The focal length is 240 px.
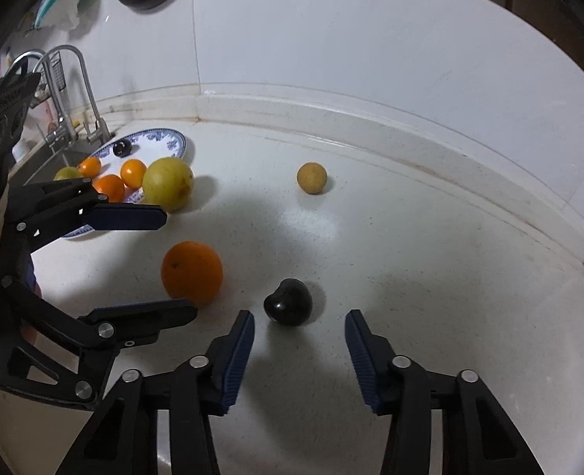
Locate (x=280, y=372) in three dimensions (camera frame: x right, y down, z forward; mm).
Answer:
(-7, 76, 122)

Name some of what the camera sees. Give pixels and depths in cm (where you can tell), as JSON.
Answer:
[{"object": "faucet", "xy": [55, 97]}, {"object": "plate", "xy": [171, 140], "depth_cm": 27.9}, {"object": "orange", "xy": [191, 272], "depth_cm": 12.8}, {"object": "dark plum", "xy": [289, 301], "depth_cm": 12.8}]

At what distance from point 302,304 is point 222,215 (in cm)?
11.2

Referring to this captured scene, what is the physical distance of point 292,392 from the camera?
114 millimetres

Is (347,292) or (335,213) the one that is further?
(335,213)

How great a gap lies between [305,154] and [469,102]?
8.13 inches

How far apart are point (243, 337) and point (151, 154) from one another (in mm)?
289

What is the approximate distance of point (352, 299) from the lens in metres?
0.153

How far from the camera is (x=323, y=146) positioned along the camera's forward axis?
0.916 ft

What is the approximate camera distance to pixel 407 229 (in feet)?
0.638

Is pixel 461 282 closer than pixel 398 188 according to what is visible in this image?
Yes

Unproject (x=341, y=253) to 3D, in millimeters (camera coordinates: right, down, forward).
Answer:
(36, 12, 177)

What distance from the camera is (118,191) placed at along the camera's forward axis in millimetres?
196

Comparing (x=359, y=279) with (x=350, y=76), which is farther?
(x=350, y=76)

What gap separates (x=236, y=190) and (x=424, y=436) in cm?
22.4

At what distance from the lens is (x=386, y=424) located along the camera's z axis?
0.099m

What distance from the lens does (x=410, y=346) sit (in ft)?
0.426

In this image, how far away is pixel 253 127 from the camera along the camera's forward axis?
0.314m
